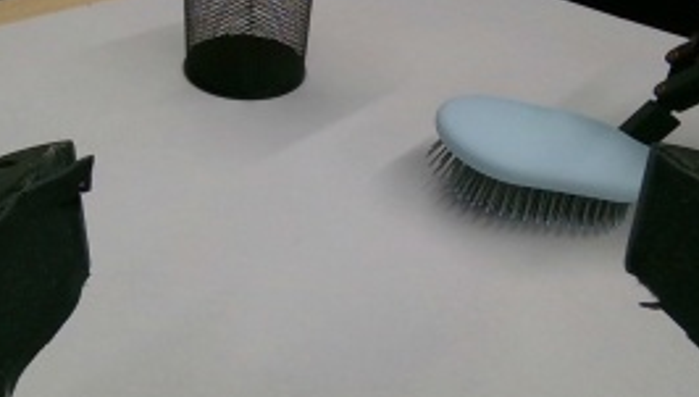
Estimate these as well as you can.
1. Please report the distance between the lens and the tabletop near <316, 282>. Round it.
25 cm
2. checking depth order, the surface at <624, 290> or the surface at <592, 90> nearer the camera?
the surface at <624, 290>
3. Q: distance between the surface at <374, 266> and the tabletop near <316, 282>? Round it.
3 cm
4. What's the camera's distance to the surface at <374, 266>? Round it.
26 cm
5. Length of the straight line joining the surface at <329, 9> and the surface at <624, 290>? Round it.
34 cm
6. How far into the scene is the surface at <329, 9>, counting from the camera? Round it.
50 cm
